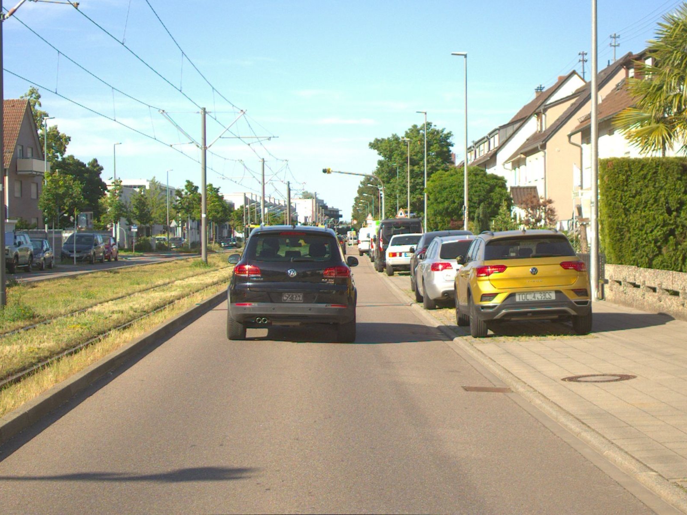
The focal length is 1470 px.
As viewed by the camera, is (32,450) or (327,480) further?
(32,450)

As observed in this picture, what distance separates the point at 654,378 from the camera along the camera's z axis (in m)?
15.2

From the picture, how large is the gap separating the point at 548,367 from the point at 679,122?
1140 centimetres

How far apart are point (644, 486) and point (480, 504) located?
4.50 feet

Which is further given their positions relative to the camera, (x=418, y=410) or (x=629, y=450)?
(x=418, y=410)

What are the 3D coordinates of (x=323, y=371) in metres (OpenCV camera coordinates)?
(-0.23, 1.27, 16.55)

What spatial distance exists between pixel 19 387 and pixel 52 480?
16.3 feet

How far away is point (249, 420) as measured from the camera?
12.1 meters

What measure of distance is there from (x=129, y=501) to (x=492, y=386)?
750 cm

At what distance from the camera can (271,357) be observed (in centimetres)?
1824

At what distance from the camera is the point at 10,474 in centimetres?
916

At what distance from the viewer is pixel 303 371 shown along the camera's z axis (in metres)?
16.5

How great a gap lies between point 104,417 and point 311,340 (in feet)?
30.2

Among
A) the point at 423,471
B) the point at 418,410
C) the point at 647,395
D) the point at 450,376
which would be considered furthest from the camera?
the point at 450,376

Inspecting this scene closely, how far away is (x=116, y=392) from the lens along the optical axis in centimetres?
1388

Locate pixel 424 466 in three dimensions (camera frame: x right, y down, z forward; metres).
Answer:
(0.54, 1.39, 9.87)

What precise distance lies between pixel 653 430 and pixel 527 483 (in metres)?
2.48

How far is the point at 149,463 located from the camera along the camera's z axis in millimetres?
9737

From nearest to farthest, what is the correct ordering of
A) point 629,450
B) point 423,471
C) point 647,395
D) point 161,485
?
point 161,485 → point 423,471 → point 629,450 → point 647,395

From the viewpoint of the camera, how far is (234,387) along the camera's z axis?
48.1 ft

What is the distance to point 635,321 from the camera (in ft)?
77.3

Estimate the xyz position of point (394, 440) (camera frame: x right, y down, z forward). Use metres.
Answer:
(0.38, 1.37, 11.11)

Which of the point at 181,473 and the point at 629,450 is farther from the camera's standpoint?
the point at 629,450
